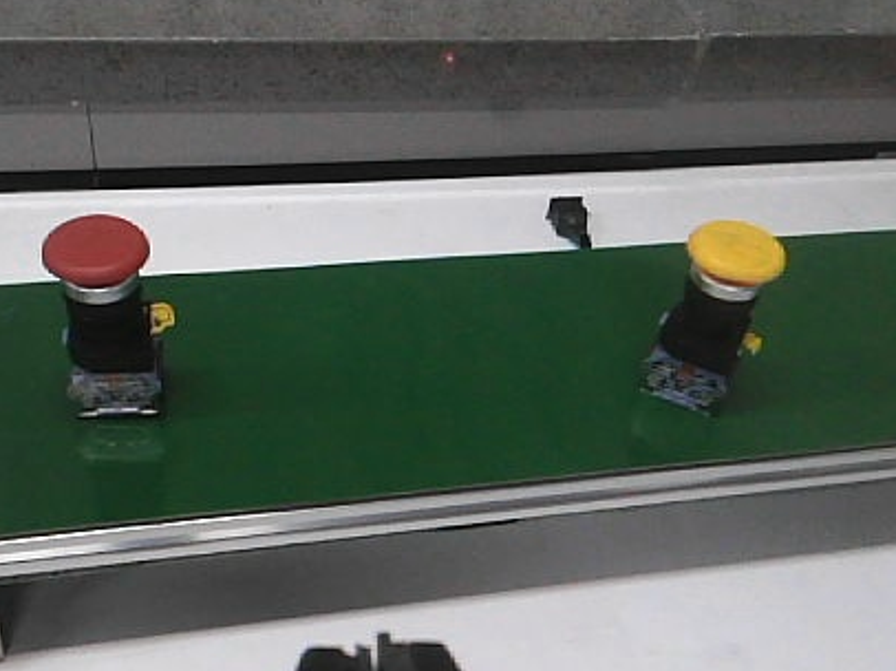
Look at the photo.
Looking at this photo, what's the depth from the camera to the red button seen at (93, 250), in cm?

It's about 38.3 cm away.

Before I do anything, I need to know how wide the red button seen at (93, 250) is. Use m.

That'd be about 0.036 m.

